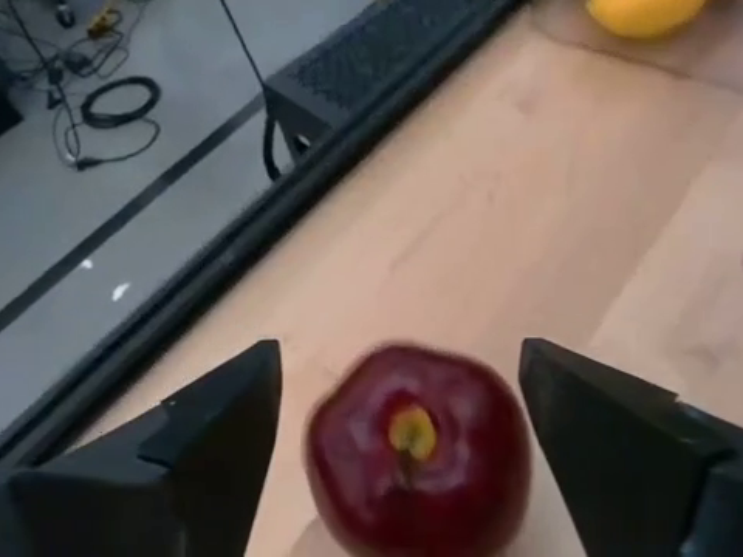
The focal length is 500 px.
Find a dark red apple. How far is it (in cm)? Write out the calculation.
Pixel: (417, 432)
Endpoints: (305, 451), (528, 451)
Size in pixels = 528 − 305 = 223 px
Physical size ≈ 6.3 cm
Depth = focal length × physical size ÷ size in pixels = 500 × 6.3 ÷ 223 = 14.1 cm
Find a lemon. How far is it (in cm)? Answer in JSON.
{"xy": [644, 23], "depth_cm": 29.7}
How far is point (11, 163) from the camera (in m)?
1.78
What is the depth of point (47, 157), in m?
1.76
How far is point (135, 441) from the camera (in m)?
0.06
